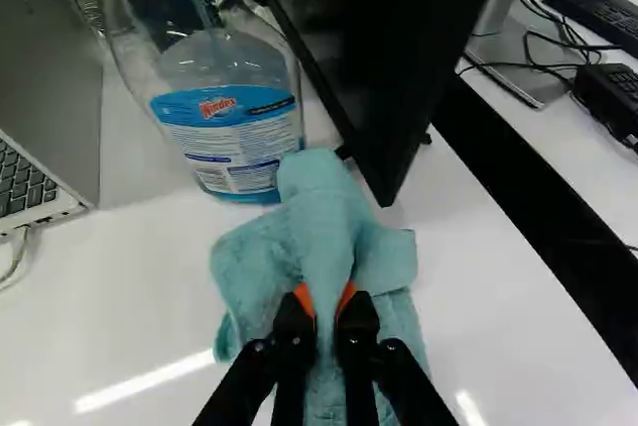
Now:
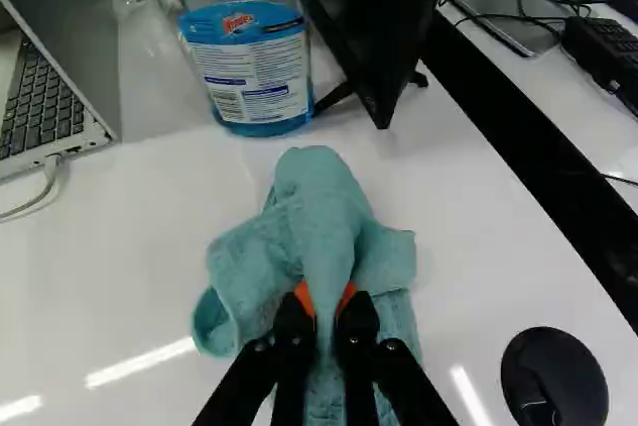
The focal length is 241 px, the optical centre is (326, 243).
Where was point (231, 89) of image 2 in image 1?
[215, 165]
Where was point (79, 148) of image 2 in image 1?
[49, 219]
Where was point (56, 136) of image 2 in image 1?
[27, 204]
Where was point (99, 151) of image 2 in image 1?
[73, 220]
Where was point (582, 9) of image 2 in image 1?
[592, 54]
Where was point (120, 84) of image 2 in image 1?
[102, 140]
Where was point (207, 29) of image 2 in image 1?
[183, 113]
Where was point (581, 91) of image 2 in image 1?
[595, 146]
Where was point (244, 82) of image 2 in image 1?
[229, 159]
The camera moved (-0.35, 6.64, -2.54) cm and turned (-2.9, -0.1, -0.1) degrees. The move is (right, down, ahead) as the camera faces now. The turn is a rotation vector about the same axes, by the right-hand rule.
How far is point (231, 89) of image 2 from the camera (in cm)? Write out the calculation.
In image 1: (215, 165)
Lens distortion: small
Without the rotation = (215, 165) rotated by (2.9, 0.1, 0.1) degrees = (214, 151)
Shift in y = 151 - 89 = 62 px
Pixels from centre = 151 - 243 = -92 px
Depth = (focal length * move down - pixels from centre * move ahead) / shift = (241 * 6.64 - (-92) * (-2.54)) / 62 = (1600.24 - 233.68) / 62 = 1366.56 / 62 = 22.0 cm
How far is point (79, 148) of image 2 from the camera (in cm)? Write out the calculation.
In image 1: (49, 219)
Lens distortion: too large to triangulate
Depth: about 25.6 cm
